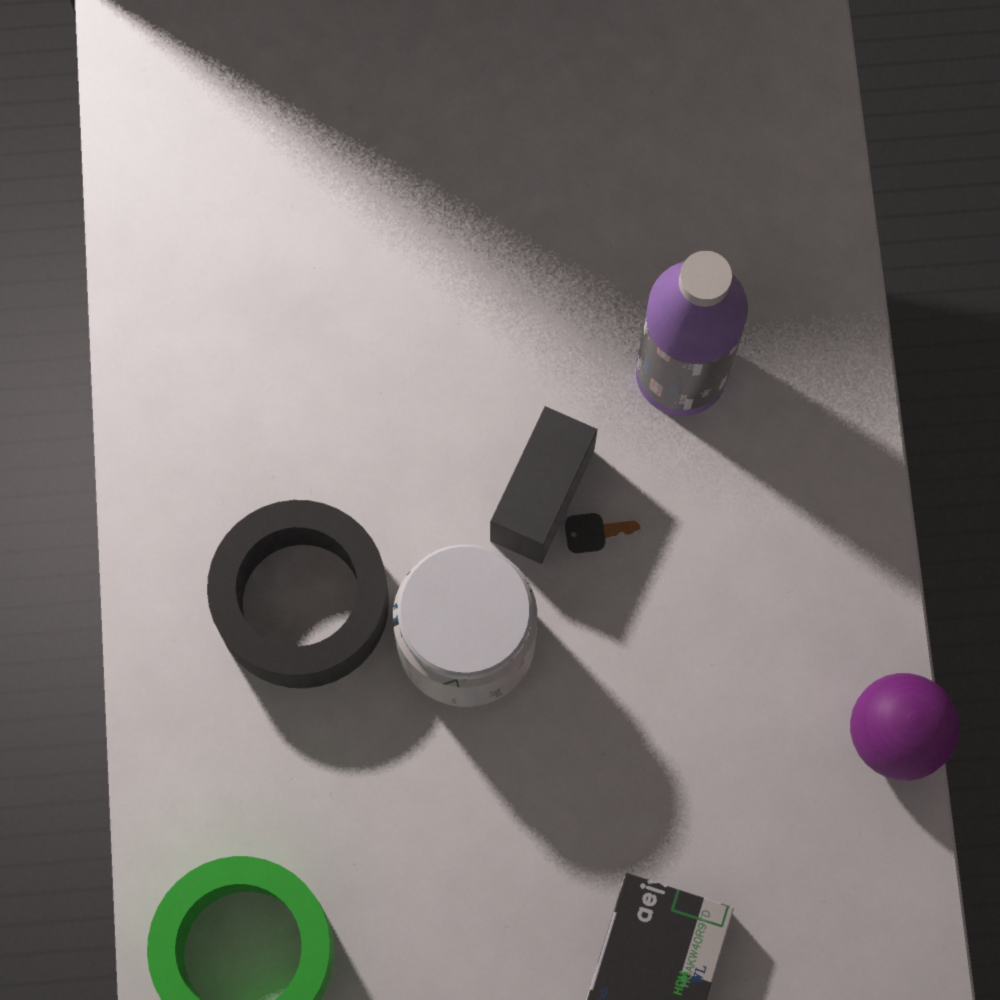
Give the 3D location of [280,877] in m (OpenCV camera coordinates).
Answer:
(-0.133, 0.228, 1.510)

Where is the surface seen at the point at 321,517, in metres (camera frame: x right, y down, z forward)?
(-0.112, 0.011, 1.567)

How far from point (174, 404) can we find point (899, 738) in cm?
51.4

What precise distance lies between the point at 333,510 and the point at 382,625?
0.080 metres

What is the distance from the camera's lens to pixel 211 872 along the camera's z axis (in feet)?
4.956

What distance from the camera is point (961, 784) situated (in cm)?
235.5

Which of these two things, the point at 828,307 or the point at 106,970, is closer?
the point at 828,307

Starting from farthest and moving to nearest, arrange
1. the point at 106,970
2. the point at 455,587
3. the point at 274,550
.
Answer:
the point at 106,970
the point at 274,550
the point at 455,587

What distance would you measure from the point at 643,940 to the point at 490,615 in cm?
22.1

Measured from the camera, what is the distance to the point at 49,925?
91.25 inches

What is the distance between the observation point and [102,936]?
2.316m

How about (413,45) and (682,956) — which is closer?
(682,956)

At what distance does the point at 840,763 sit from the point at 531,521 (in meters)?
0.248

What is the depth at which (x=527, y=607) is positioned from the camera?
4.937 ft

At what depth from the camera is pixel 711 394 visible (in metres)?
1.603

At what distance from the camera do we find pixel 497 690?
154.9cm

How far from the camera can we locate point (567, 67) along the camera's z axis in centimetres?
169.6
